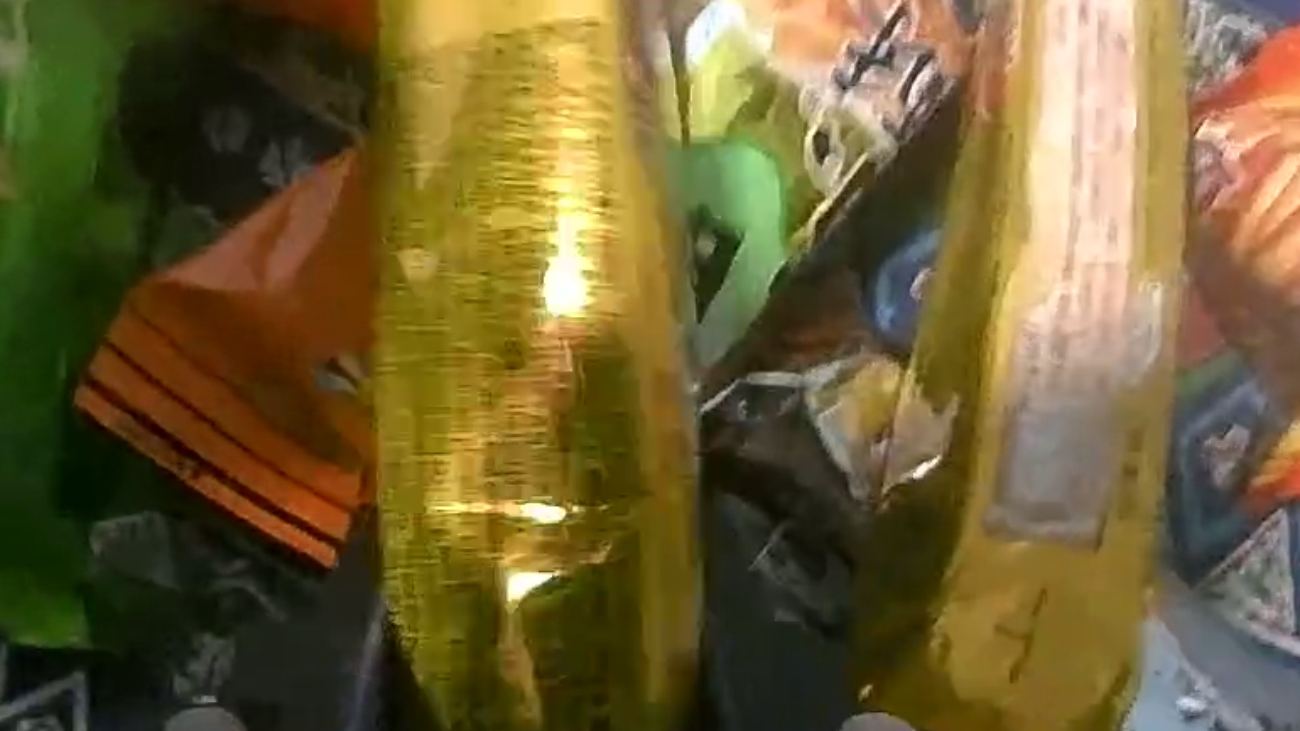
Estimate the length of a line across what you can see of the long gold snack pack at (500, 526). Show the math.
Physical size ≈ 3.0 cm
Edge pixels: (382, 532), (694, 518)
Size in pixels = √((694 - 382)² + (532 - 518)²) = 312 px
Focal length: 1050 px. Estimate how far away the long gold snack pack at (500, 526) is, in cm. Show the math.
Distance = focal length × physical size / size in pixels = 1050 × 3.0 / 312 = 10.1 cm
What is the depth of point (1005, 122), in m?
0.148
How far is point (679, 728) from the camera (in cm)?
9.2
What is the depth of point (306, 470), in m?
0.142
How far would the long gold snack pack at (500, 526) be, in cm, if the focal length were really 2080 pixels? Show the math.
Distance = focal length × physical size / size in pixels = 2080 × 3.0 / 312 = 20.0 cm
